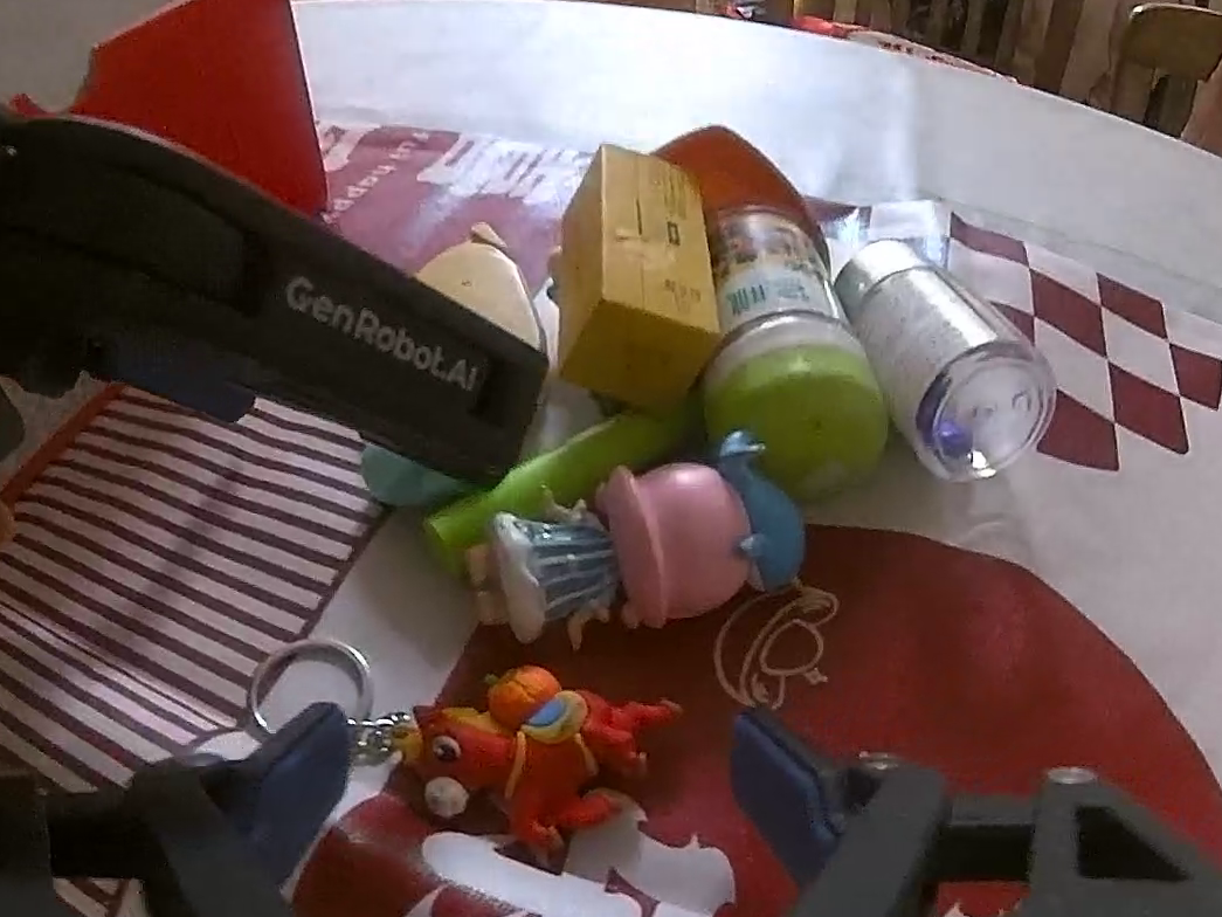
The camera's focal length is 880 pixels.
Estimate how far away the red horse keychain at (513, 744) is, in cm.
18.1
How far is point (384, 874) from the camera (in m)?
0.152
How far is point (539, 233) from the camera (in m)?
0.305
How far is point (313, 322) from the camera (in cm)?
10.5
